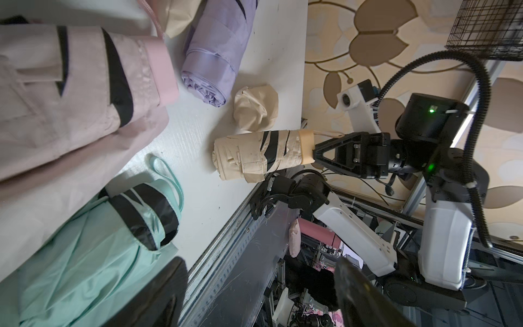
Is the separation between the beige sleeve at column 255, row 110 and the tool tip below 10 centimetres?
nope
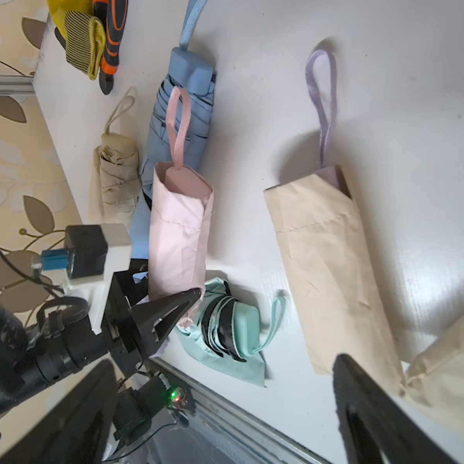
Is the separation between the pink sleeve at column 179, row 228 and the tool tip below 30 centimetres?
yep
